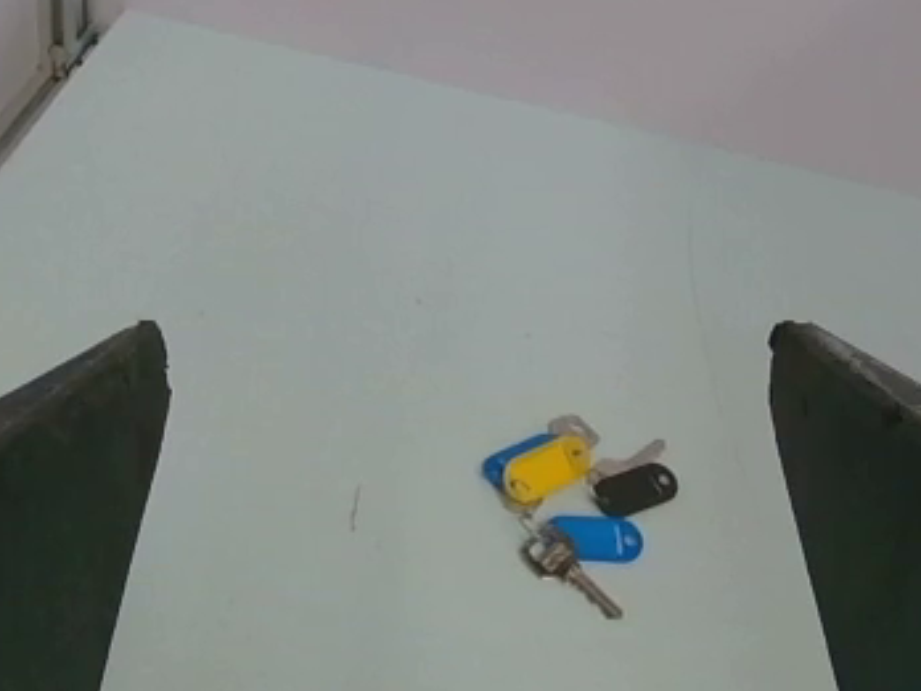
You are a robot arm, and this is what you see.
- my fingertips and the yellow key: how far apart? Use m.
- Distance is 0.365 metres.
